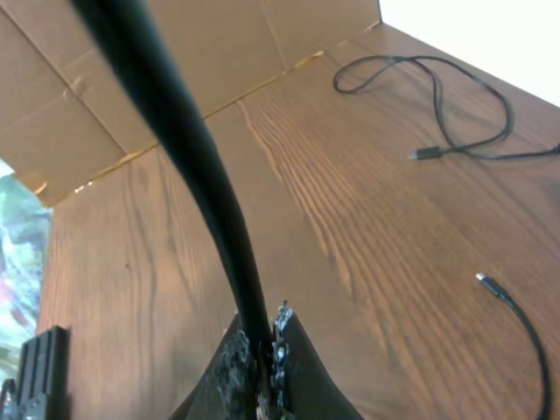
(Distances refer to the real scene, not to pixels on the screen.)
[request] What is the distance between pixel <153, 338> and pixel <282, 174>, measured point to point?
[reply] 30.1 centimeters
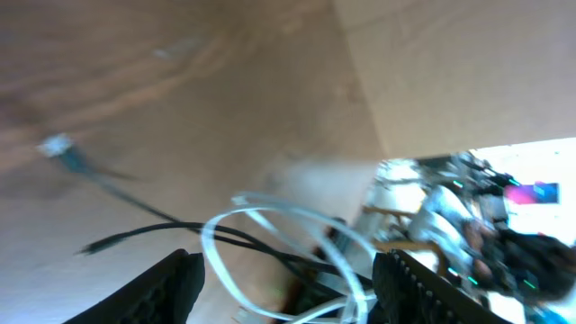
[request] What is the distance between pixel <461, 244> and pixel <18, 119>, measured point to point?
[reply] 200.8 centimeters
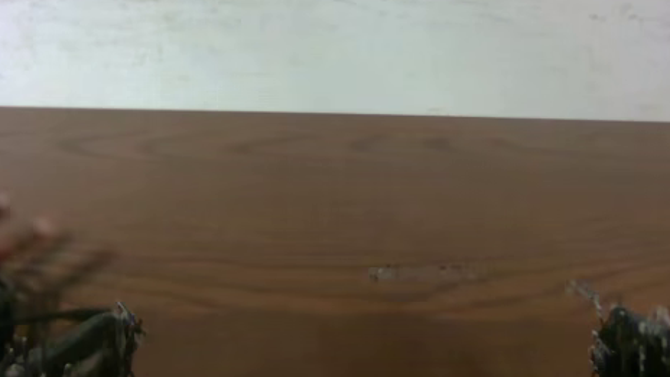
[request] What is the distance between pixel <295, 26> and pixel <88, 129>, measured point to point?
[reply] 27.9 centimeters
